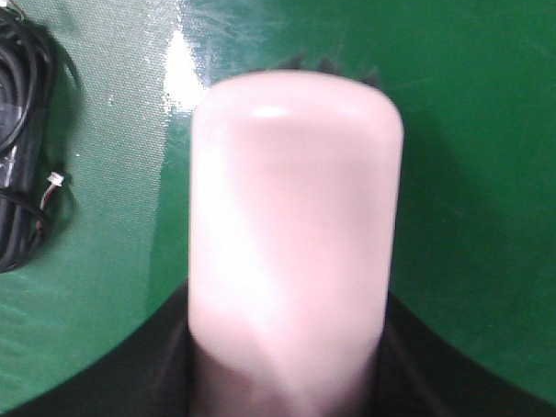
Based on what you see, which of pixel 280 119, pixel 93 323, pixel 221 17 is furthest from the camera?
pixel 93 323

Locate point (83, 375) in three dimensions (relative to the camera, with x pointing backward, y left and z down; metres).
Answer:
(-0.077, 0.032, 0.027)

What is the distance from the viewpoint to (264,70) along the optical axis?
0.633ft

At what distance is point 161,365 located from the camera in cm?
8.5

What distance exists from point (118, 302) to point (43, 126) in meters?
0.091

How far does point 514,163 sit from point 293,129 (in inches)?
5.70

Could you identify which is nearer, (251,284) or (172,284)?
(251,284)

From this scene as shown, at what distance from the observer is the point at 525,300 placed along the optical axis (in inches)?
8.26

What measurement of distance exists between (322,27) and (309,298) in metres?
0.131

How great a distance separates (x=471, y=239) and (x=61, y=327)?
20.5 centimetres

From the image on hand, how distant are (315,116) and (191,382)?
0.219 feet

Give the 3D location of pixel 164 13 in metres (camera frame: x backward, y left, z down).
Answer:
(-0.189, 0.047, -0.082)

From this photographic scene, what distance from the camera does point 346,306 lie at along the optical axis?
0.311ft

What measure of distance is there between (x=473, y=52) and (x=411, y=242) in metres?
0.084

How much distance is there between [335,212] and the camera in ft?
0.296

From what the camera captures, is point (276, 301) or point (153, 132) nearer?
point (276, 301)

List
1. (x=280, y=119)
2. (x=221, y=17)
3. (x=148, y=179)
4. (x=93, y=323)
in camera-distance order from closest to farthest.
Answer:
(x=280, y=119) < (x=221, y=17) < (x=148, y=179) < (x=93, y=323)

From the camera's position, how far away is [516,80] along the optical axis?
185 mm

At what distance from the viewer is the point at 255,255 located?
0.092 m

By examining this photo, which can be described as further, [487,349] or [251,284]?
[487,349]

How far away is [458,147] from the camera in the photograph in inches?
7.62

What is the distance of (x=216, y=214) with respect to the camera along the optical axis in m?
0.093

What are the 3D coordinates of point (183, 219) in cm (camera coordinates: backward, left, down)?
(-21.5, 4.4, 0.5)
